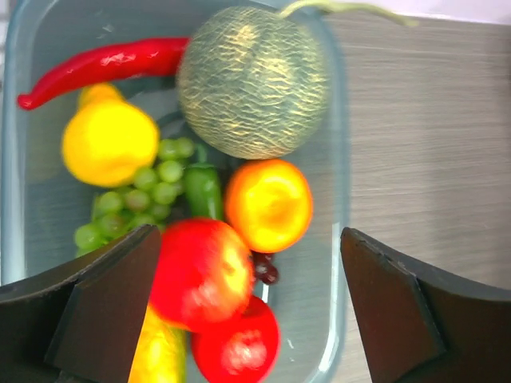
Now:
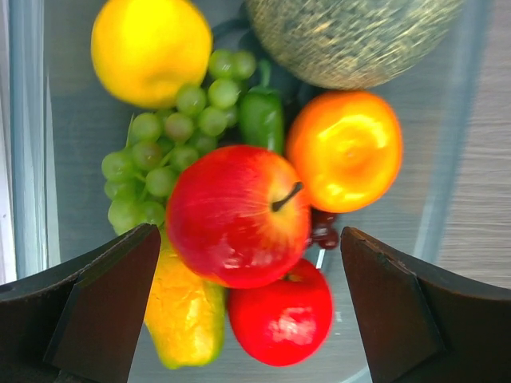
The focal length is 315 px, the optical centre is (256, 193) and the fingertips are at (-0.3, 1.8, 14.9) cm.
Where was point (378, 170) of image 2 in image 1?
[296, 215]
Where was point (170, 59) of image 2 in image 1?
[127, 149]
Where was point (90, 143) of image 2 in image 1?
[57, 220]
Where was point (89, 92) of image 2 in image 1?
[55, 179]
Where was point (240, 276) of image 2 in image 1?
[203, 315]
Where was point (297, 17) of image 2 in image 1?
[219, 119]
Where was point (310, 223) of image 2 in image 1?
[252, 264]
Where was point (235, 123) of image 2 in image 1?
[182, 193]
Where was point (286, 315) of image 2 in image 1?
[242, 343]
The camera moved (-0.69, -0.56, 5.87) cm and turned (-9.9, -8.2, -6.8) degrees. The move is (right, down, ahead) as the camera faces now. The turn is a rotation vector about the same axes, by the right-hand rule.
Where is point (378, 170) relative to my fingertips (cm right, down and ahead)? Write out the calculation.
Match in image 1: (296, 215)
Lens distortion: small
Corrected for the turn = (296, 215) rotated by (9.9, 8.2, 6.8) degrees = (343, 168)
Disparity in x = 343 − 378 = -35 px
Pixels from centre = 343 − 256 = 87 px
Depth = (focal length × move right − pixels from centre × move ahead) ÷ disparity = (315 × (-0.69) − 87 × 5.87) ÷ (-35) = (-217.35 − 510.69) ÷ (-35) = -728.04 ÷ (-35) = 20.8 cm
Right of the camera = (x − centre x) × depth ÷ focal length = (378 − 256) × 20.8 ÷ 315 = 8.1 cm
Down from the camera = (y − centre y) × depth ÷ focal length = (170 − 193) × 20.8 ÷ 315 = -1.5 cm
Offset = (right, down, depth) − fingertips = (8.1, -1.5, 20.8) − (-0.3, 1.8, 14.9) = (8.4, -3.3, 5.9) cm
If I closed now, would that point be between the fingertips? no
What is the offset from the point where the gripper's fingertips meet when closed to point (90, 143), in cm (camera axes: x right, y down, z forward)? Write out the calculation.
Match in image 1: (57, 220)
Lens distortion: small
Corrected for the turn = (57, 220) rotated by (9.9, 8.2, 6.8) degrees = (116, 146)
Disparity in x = 116 − 90 = 26 px
Pixels from centre = 116 − 256 = -140 px
Depth = (focal length × move right − pixels from centre × move ahead) ÷ disparity = (315 × (-0.69) − (-140) × 5.87) ÷ 26 = (-217.35 − (-821.8)) ÷ 26 = 604.45 ÷ 26 = 23.2 cm
Right of the camera = (x − centre x) × depth ÷ focal length = (90 − 256) × 23.2 ÷ 315 = -12.2 cm
Down from the camera = (y − centre y) × depth ÷ focal length = (143 − 193) × 23.2 ÷ 315 = -3.7 cm
Offset = (right, down, depth) − fingertips = (-12.2, -3.7, 23.2) − (-0.3, 1.8, 14.9) = (-11.9, -5.5, 8.3) cm
If I closed now, would that point be between the fingertips? no
